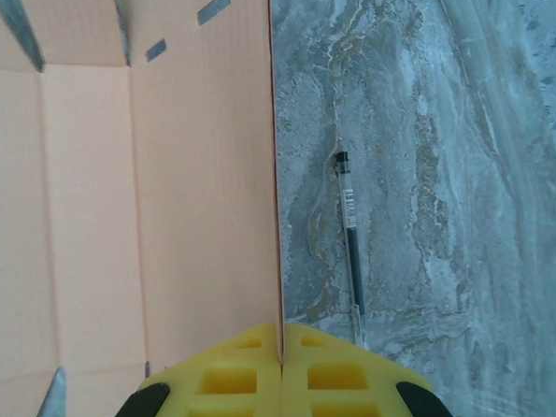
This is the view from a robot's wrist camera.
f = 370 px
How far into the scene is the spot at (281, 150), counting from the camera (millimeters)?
237 mm
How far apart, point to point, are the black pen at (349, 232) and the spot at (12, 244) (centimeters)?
19.1 cm
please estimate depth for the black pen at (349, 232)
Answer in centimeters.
25.3 cm
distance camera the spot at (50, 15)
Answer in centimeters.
15.3 cm
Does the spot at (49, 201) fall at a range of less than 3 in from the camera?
No
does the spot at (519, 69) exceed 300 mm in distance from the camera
Yes
